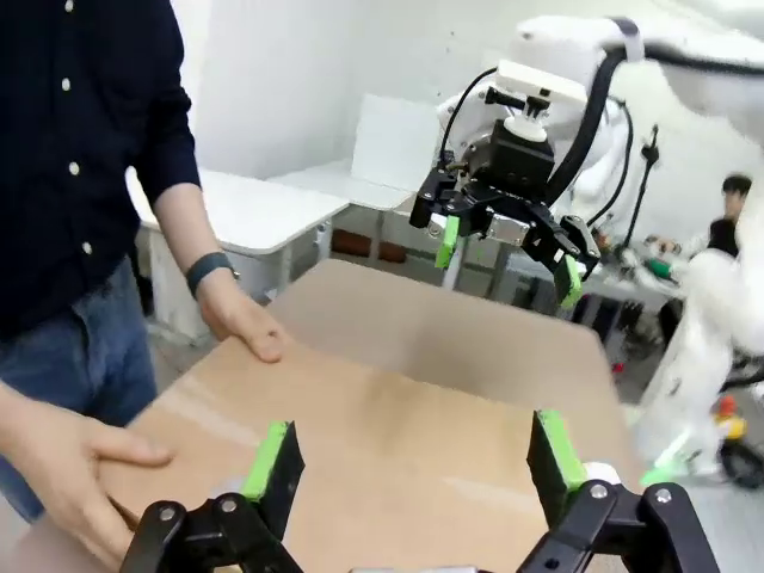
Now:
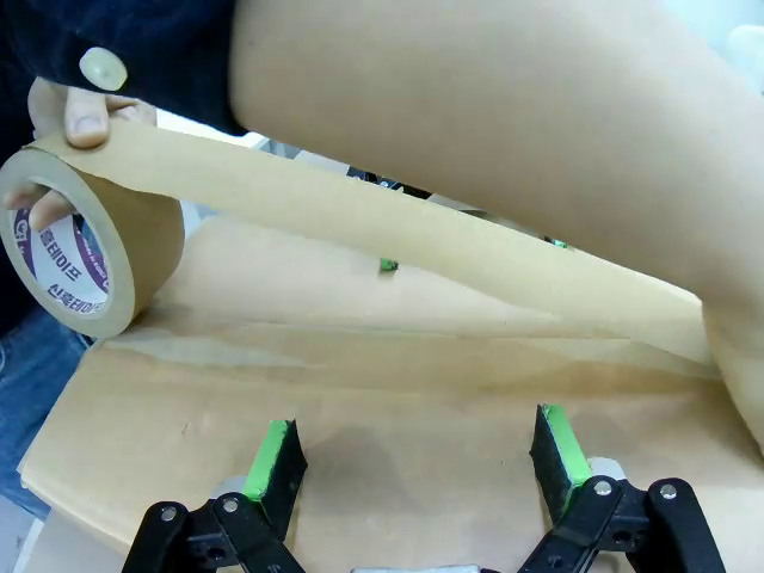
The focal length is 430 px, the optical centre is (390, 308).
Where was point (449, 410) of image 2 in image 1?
[382, 508]
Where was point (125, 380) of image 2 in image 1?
[183, 437]
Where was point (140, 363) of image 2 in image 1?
[194, 429]
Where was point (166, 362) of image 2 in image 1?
[214, 434]
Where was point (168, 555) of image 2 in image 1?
on the gripper
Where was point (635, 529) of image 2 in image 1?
on the gripper
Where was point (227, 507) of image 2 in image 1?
on the gripper
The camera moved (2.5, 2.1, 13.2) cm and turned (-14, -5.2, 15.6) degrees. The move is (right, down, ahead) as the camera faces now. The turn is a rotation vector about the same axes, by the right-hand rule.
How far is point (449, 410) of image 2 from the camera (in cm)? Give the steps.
In image 1: (382, 508)
Lens distortion: too large to triangulate
Estimated depth ≈ 15.8 cm
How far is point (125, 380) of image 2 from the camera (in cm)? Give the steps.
In image 1: (183, 437)
Lens distortion: too large to triangulate
Estimated depth ≈ 18.2 cm
